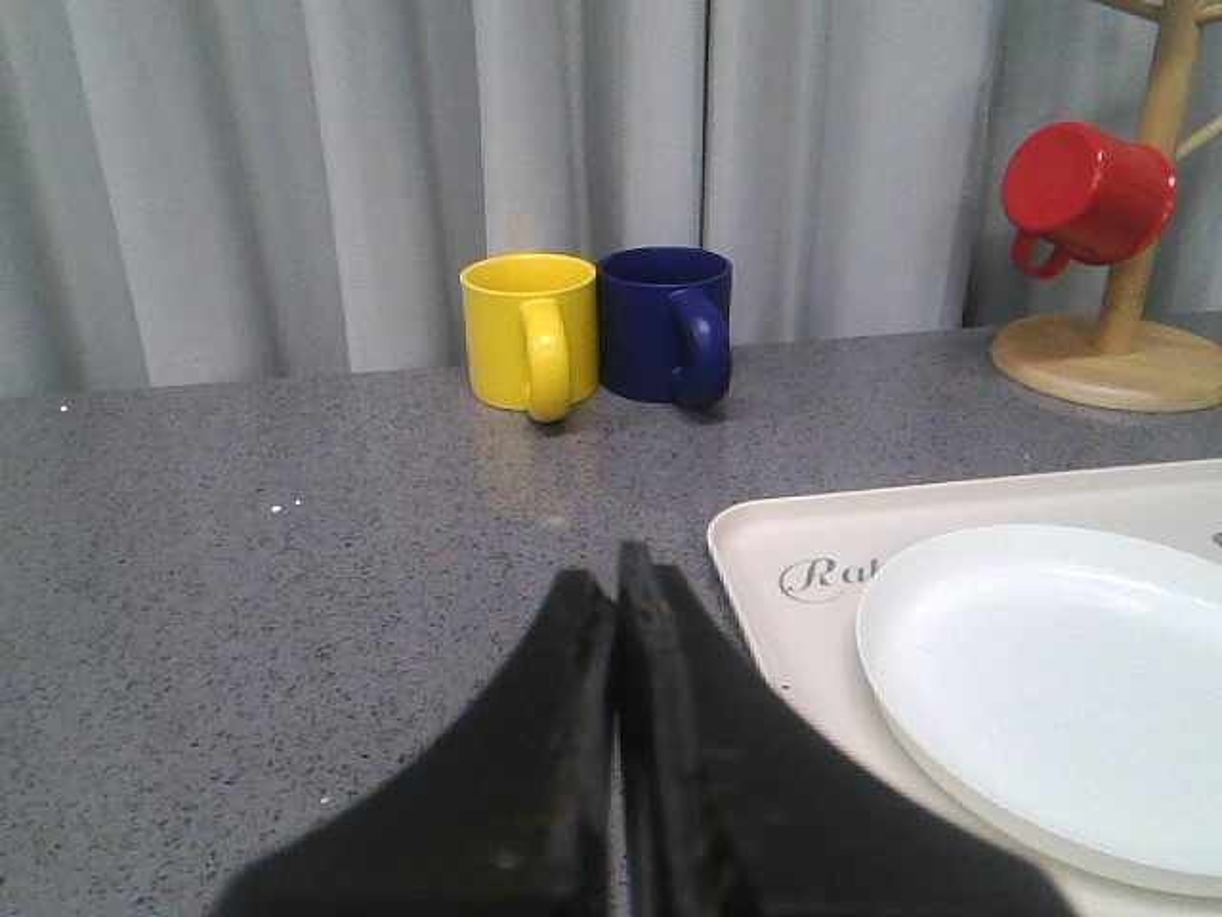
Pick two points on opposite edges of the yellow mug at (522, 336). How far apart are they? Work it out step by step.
Actual size ≈ 8.4 cm
Endpoints: (467, 339), (596, 334)
Size in pixels = sqrt((596 - 467)^2 + (339 - 334)^2) = 129 px
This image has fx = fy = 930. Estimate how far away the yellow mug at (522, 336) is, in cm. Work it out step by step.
Depth = focal length * actual size / size in pixels = 930 * 8.4 / 129 = 60.6 cm
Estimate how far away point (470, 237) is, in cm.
66.8
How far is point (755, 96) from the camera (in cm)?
61.9
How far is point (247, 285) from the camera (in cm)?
65.5
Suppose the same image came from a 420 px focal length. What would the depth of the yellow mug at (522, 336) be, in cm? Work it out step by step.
Depth = focal length * actual size / size in pixels = 420 * 8.4 / 129 = 27.3 cm
